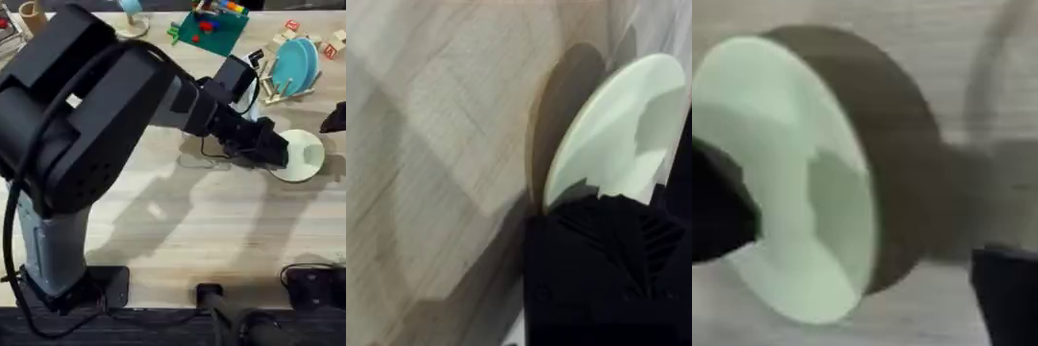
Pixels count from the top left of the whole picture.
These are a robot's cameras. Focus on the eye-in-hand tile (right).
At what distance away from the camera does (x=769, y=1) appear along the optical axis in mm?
300

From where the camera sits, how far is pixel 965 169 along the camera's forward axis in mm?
284

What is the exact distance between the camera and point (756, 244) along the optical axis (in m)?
0.307

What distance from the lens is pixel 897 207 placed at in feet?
0.977

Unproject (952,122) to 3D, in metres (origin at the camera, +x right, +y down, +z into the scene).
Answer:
(0.031, -0.018, 0.282)

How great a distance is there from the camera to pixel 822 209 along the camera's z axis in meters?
0.271

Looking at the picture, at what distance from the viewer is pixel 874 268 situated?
0.259 m

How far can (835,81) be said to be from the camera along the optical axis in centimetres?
29.6

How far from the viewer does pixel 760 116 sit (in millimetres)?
282

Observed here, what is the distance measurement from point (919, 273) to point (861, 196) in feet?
0.202

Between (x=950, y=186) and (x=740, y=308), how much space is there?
0.118 meters

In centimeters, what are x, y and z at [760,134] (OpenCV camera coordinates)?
(-4.0, -1.4, 28.5)

